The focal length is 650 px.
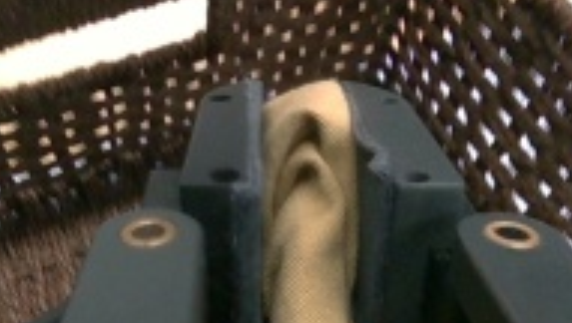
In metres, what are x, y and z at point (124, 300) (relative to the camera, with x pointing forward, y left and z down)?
(0.066, 0.017, 0.014)

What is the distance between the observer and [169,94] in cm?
25.3

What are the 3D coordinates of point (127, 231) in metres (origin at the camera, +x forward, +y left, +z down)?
(0.078, 0.019, 0.009)

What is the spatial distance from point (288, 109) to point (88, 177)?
182 millimetres

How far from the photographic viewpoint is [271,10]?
241mm

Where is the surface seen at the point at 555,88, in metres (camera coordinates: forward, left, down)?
(0.212, -0.085, -0.023)

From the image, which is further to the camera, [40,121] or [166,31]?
[166,31]

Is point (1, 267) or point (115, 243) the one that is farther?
point (1, 267)

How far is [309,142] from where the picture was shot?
105mm

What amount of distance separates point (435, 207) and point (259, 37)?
0.577 ft

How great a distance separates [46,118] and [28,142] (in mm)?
13

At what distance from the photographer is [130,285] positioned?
68 mm

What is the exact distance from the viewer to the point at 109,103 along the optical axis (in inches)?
9.45

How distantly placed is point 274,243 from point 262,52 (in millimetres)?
171

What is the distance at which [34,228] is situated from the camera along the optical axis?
0.257m

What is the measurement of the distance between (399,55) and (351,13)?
33 mm

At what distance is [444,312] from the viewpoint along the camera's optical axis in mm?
84

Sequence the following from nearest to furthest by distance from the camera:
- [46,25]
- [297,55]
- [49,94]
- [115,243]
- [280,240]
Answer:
[115,243], [280,240], [46,25], [49,94], [297,55]

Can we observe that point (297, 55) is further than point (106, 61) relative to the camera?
Yes

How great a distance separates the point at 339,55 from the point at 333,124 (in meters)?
0.188

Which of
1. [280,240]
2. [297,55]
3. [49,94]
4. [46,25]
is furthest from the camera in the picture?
[297,55]

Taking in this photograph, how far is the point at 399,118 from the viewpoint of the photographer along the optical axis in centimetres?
10.4

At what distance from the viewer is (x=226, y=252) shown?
0.086 m
